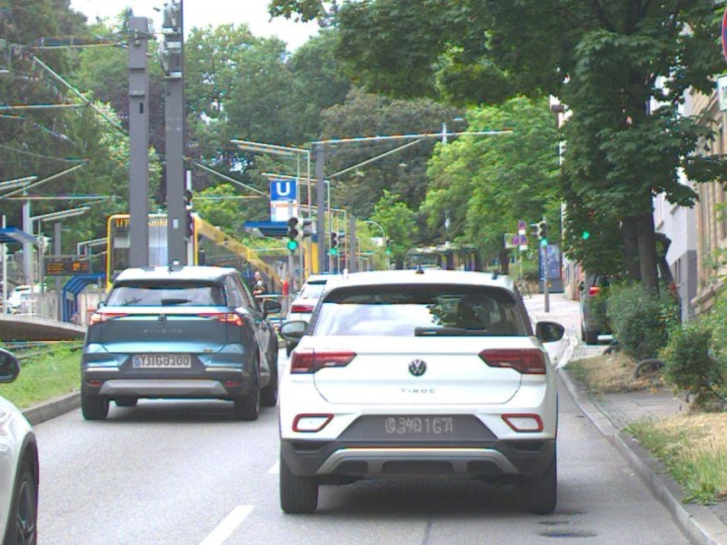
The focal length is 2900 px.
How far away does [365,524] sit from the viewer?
1883 centimetres

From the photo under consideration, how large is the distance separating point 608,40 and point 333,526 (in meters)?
17.3

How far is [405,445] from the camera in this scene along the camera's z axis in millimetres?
17334

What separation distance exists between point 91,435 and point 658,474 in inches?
343

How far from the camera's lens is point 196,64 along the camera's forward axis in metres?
52.8

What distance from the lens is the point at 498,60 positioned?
38.2 meters

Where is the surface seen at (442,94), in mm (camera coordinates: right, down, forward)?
(1161, -2608, 42662)

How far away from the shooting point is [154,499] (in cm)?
2085

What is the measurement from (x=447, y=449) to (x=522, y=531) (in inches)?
38.1

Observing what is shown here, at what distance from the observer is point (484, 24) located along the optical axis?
34.3 metres

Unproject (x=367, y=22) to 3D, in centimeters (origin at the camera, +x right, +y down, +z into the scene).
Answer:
(6, -327, 3818)

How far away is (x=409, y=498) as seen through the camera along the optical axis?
1755 cm

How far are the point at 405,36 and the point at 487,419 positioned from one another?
20992mm

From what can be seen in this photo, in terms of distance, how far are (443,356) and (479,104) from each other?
27335 millimetres

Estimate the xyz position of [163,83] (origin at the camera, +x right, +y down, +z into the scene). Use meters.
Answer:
(-3.82, -3.58, 55.63)

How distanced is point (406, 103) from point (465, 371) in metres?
25.3

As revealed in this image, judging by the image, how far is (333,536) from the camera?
17937 millimetres

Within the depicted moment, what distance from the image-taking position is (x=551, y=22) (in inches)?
1423
